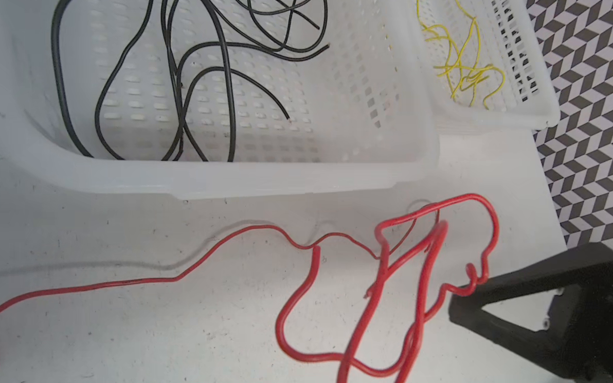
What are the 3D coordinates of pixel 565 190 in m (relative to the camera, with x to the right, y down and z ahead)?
(0.487, -0.002, 0.611)

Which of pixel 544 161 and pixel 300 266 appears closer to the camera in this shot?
pixel 300 266

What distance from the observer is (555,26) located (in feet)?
2.126

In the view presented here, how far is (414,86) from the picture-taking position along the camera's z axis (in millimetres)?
292

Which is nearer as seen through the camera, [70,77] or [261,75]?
[70,77]

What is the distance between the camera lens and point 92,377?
20.9 centimetres

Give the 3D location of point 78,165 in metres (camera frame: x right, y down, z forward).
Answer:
(-0.093, -0.008, 0.154)

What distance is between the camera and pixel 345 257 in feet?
1.102

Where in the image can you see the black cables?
[56,37]

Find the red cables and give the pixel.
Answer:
(131, 281)

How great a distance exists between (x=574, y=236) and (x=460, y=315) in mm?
597

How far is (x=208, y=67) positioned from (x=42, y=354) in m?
0.235

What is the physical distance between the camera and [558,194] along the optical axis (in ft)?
2.039

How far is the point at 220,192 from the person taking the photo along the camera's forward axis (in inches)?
7.47

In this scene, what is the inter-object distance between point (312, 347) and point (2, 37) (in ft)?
0.831

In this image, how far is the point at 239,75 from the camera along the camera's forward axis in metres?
0.341

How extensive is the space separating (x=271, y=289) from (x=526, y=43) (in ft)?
1.499

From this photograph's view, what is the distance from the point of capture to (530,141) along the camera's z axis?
0.625 meters

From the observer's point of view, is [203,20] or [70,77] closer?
[70,77]
